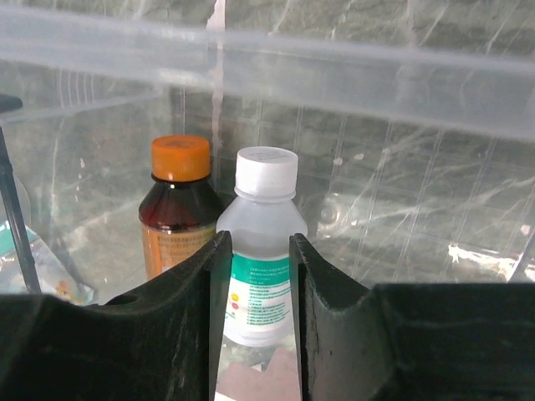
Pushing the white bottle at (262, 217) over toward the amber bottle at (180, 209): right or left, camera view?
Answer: left
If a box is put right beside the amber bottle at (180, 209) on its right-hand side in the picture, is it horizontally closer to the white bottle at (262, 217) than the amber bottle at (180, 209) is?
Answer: yes
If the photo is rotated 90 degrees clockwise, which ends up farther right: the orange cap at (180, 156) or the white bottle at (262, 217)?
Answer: the orange cap
